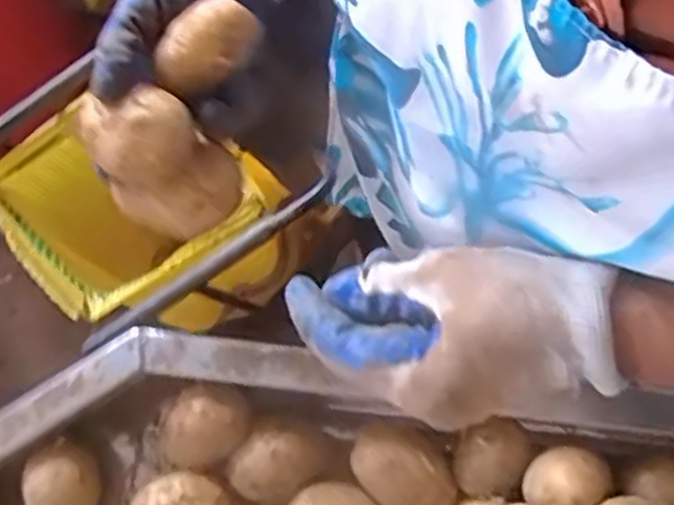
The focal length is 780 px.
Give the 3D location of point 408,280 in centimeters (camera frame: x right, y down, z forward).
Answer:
(3.1, 1.1, 34.5)

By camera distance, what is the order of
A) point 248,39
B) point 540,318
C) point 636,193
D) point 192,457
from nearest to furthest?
point 636,193 < point 540,318 < point 248,39 < point 192,457

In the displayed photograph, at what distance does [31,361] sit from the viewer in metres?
1.40

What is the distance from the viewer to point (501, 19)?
0.826ft

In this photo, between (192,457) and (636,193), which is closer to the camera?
(636,193)

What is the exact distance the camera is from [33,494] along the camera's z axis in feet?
1.66

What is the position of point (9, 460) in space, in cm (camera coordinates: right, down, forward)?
(-21.1, 13.1, 51.6)

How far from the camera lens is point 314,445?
1.666 feet

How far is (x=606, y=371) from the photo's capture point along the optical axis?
0.33 metres

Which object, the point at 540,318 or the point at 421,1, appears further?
the point at 540,318

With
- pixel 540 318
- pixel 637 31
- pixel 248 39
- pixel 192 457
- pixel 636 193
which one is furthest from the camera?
pixel 192 457

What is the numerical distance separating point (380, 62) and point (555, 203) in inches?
3.90

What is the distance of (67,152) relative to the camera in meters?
0.71

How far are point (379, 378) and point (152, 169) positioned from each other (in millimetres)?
182

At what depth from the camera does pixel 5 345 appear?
140.3 centimetres

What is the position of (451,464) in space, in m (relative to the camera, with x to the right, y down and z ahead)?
(0.071, 0.129, 0.509)

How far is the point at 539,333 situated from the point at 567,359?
16 mm

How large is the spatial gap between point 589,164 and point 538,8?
0.06 metres

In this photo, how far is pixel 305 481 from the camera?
50.7 cm

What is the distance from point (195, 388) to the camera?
0.51 m

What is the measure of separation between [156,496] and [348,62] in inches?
11.92

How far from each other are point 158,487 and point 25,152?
1.119 ft
